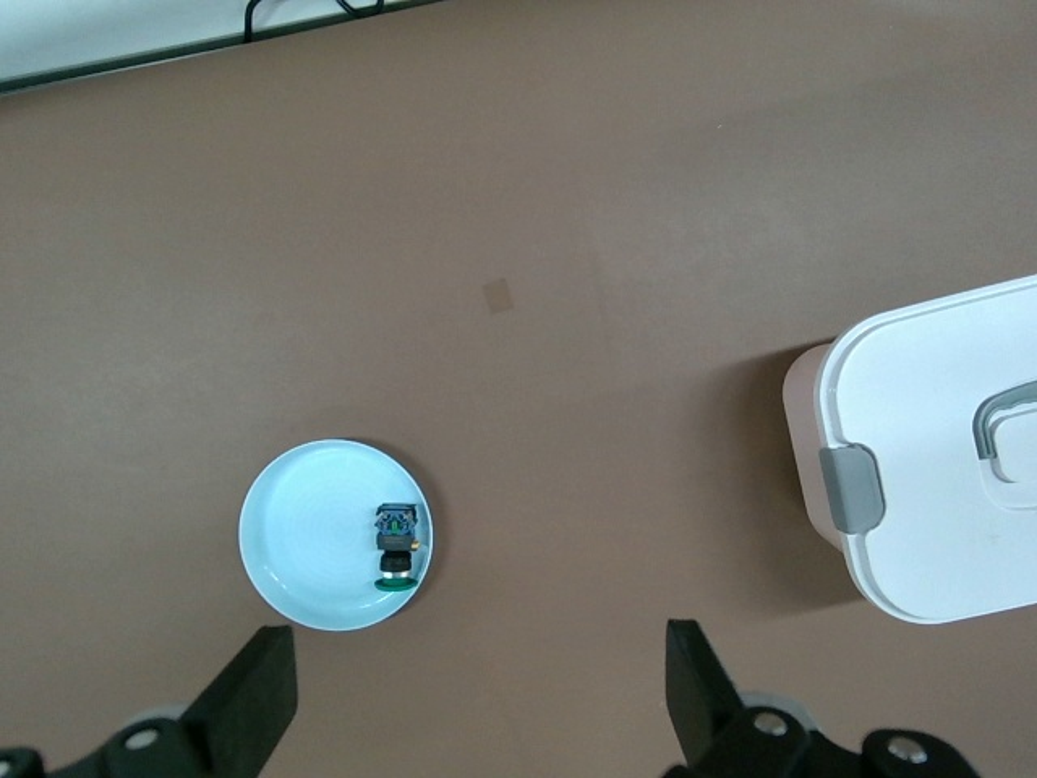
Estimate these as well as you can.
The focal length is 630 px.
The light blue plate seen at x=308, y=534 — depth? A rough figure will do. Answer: approximately 24 in
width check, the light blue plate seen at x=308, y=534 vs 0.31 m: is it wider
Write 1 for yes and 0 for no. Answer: 0
